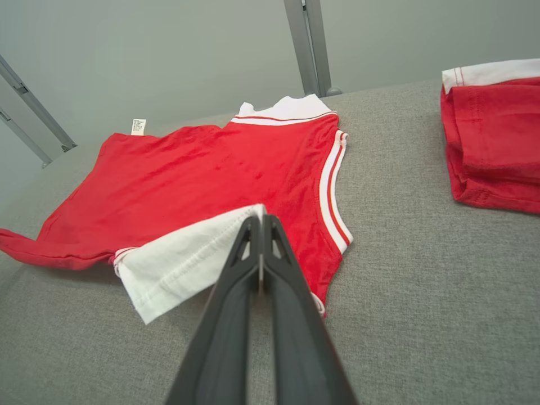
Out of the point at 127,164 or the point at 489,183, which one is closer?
the point at 489,183

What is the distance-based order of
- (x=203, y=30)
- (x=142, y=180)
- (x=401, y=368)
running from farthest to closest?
(x=203, y=30) → (x=142, y=180) → (x=401, y=368)

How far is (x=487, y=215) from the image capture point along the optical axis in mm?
214

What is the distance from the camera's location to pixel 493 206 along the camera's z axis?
0.701 feet

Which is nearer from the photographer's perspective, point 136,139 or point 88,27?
point 136,139

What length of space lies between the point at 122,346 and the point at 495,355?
264mm

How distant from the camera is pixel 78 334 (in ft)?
0.81

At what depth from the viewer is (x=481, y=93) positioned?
245mm

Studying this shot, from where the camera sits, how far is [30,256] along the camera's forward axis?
0.30 m

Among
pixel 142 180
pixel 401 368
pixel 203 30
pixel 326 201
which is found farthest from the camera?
pixel 203 30

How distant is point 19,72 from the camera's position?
79.9cm

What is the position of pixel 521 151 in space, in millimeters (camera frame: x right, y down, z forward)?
(184, -38, 208)

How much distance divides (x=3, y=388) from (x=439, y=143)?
1.584 feet

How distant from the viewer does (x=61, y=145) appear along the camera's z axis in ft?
3.29

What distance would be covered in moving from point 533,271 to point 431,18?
56.1 cm

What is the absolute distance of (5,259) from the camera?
1.210 ft

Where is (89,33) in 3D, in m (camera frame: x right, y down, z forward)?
(-0.475, -0.447, 0.684)

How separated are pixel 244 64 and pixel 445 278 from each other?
680mm

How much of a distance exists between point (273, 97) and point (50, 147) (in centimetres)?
85.7

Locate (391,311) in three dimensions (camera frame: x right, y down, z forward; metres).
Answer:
(0.081, 0.073, 0.190)

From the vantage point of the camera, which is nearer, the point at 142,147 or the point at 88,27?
the point at 142,147

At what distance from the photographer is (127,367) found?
0.703 feet

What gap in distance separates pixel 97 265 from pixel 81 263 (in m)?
0.02
